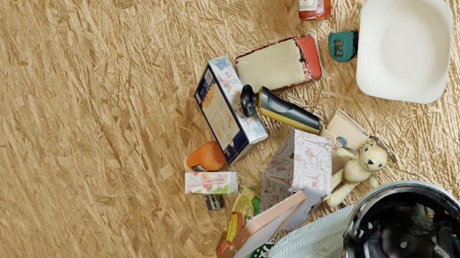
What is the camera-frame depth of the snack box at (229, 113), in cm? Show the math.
Edge pixels: (206, 65), (249, 151)
Real size across the line of sight ≈ 19.9 cm
Size in pixels = √((249 − 206)² + (151 − 65)²) = 96 px
Focal length ≈ 540 px
Distance = focal length × real size / size in pixels = 540 × 19.9 / 96 = 111.9 cm
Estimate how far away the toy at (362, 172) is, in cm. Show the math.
Edge pixels: (331, 188), (393, 158)
Real size across the line of sight ≈ 12.5 cm
Size in pixels = √((393 − 331)² + (188 − 158)²) = 69 px
Distance = focal length × real size / size in pixels = 540 × 12.5 / 69 = 97.8 cm
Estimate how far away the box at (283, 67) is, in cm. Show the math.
Edge pixels: (237, 75), (319, 55)
Real size across the line of sight ≈ 15.9 cm
Size in pixels = √((319 − 237)² + (75 − 55)²) = 84 px
Distance = focal length × real size / size in pixels = 540 × 15.9 / 84 = 102.2 cm
